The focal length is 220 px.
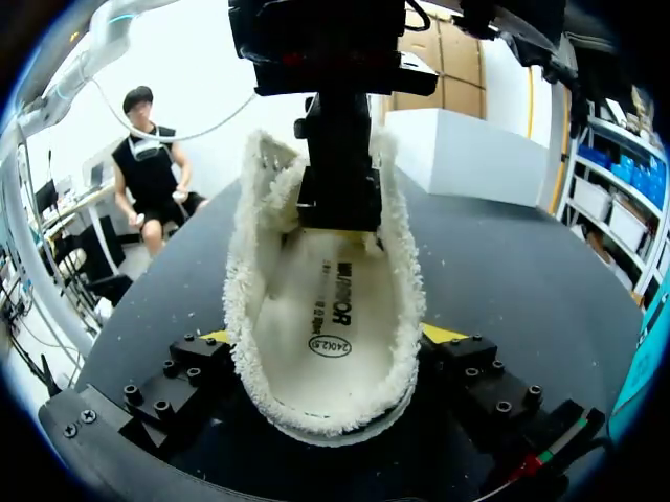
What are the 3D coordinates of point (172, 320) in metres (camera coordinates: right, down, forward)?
(-0.114, 0.050, 0.118)

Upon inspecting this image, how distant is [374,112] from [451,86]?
0.599 m

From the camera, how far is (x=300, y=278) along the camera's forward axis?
0.394ft

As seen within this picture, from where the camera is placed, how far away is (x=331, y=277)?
0.123 metres

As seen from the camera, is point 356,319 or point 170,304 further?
point 170,304

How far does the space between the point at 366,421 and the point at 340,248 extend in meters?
0.102

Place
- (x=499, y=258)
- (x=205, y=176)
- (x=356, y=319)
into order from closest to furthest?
(x=356, y=319)
(x=499, y=258)
(x=205, y=176)

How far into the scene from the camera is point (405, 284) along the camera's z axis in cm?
8.0

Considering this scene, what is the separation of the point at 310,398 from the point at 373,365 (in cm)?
2.8

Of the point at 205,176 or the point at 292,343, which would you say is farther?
the point at 205,176

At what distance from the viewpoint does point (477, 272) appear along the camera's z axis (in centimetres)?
16.5

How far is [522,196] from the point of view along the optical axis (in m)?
0.322

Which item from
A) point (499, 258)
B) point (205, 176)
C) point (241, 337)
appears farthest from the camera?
point (205, 176)

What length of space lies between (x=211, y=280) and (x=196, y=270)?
1.07 inches

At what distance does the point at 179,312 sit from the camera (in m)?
0.125

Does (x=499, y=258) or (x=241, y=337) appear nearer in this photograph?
(x=241, y=337)

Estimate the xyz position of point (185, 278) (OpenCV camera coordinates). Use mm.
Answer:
(-127, 26, 157)

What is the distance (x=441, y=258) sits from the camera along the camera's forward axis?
18.3 cm

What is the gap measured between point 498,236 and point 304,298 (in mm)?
245

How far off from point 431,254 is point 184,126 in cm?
187.2

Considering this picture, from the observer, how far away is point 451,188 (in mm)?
328

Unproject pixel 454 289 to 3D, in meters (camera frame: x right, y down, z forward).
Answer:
(0.091, 0.031, 0.149)

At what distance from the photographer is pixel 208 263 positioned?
0.578 ft
